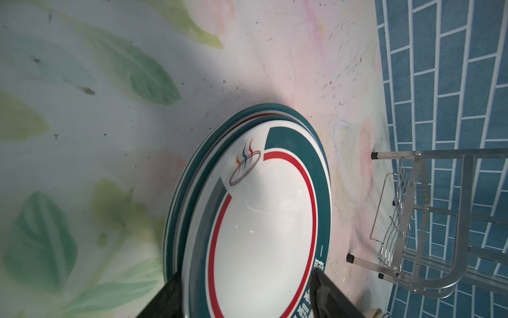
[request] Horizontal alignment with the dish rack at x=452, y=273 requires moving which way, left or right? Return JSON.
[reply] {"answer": "right"}
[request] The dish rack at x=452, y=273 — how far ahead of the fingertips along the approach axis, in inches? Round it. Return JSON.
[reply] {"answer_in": 4}
